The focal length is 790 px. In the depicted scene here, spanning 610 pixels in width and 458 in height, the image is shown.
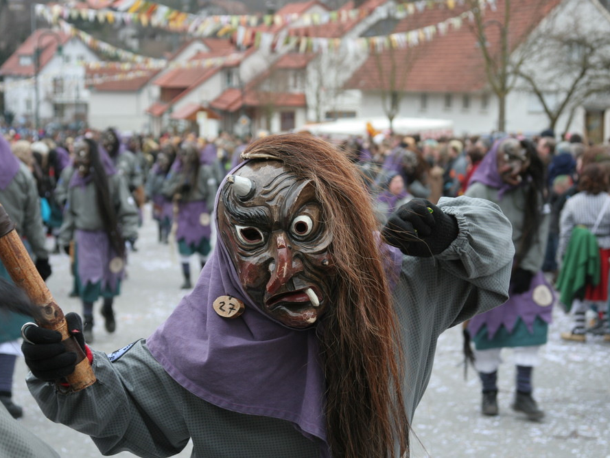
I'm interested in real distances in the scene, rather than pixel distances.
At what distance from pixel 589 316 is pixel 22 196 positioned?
6.00 meters

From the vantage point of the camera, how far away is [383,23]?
33.6 m

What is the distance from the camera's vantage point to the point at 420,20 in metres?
28.4

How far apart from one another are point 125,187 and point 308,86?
30.2 m

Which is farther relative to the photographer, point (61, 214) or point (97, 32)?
point (97, 32)

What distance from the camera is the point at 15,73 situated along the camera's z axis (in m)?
48.3

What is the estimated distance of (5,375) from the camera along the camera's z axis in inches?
206

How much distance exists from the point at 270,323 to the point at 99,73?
1715 inches

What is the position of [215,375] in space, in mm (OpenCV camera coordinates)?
(-226, 367, 1984)

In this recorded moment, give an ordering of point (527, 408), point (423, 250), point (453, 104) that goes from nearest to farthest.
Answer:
point (423, 250), point (527, 408), point (453, 104)

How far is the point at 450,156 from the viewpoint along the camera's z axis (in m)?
13.7

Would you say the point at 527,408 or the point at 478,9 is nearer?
the point at 527,408

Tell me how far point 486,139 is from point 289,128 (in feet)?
103

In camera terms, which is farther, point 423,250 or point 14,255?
point 423,250

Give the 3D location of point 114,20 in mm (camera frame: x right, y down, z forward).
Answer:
(-4019, -4380, 16635)

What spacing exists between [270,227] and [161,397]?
0.54 meters

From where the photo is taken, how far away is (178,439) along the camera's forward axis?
2.10 m

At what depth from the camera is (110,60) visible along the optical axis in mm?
46008

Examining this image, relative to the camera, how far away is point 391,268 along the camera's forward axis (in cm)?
211

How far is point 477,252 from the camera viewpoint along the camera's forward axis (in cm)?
221

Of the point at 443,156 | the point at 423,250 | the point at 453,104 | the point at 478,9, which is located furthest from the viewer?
the point at 453,104

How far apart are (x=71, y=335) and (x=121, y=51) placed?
20994 millimetres

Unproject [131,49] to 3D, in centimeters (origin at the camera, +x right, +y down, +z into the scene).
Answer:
(-1035, -1072, 4708)
